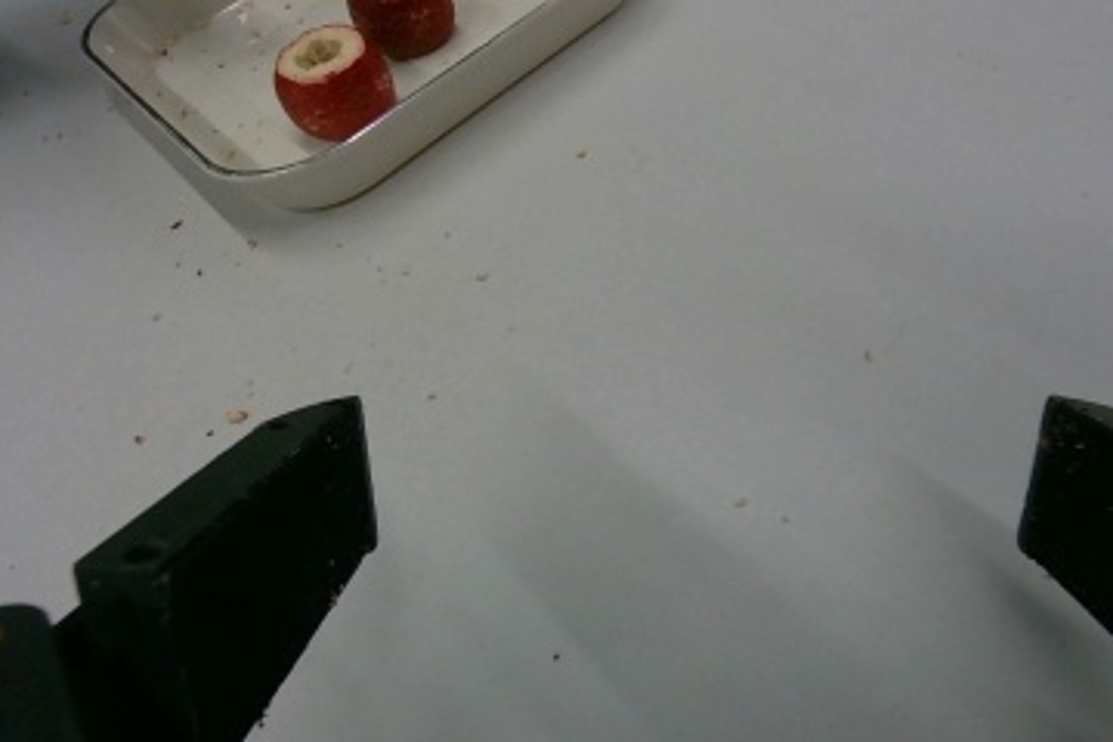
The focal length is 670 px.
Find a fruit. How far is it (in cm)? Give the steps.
Position in the image: (335, 78)
Edge pixels: (284, 110), (380, 53)
Size in the image = √((380 − 284)² + (110 − 53)²) = 112 px
Physical size ≈ 3.0 cm
Distance = focal length × physical size / size in the image = 670 × 3.0 / 112 = 17.9 cm
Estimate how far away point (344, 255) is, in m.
0.169
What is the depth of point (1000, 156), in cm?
15.1
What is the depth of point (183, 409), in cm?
15.0
